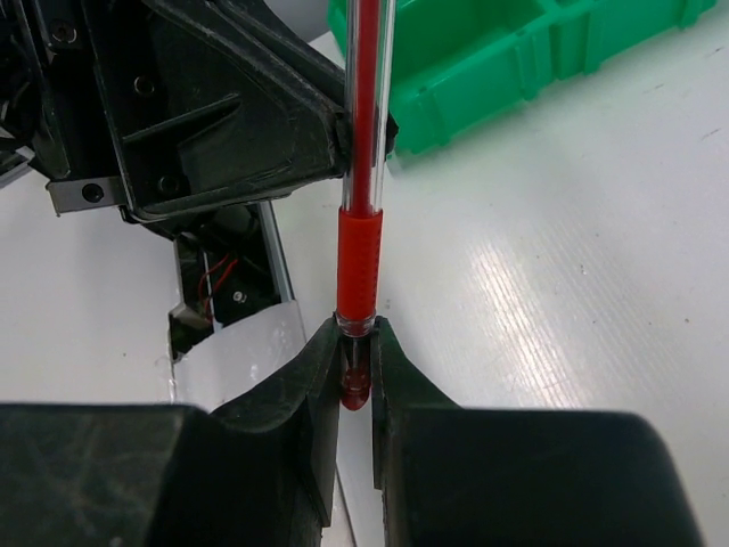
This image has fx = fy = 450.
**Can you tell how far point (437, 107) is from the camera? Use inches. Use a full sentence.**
In camera coordinates, point (437, 107) has a depth of 15.4 in.

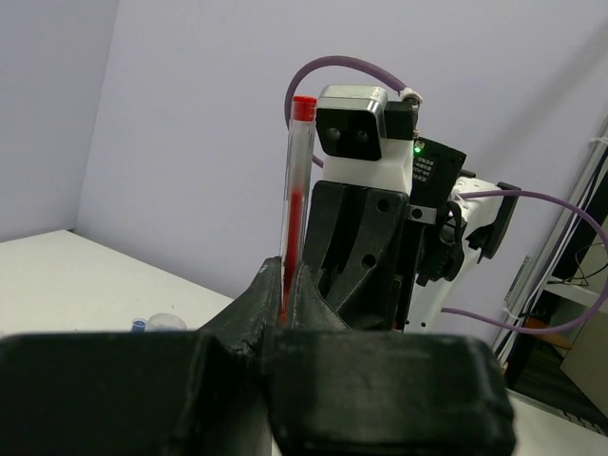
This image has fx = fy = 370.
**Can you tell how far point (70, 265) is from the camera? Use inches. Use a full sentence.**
In camera coordinates, point (70, 265) has a depth of 28.6 in.

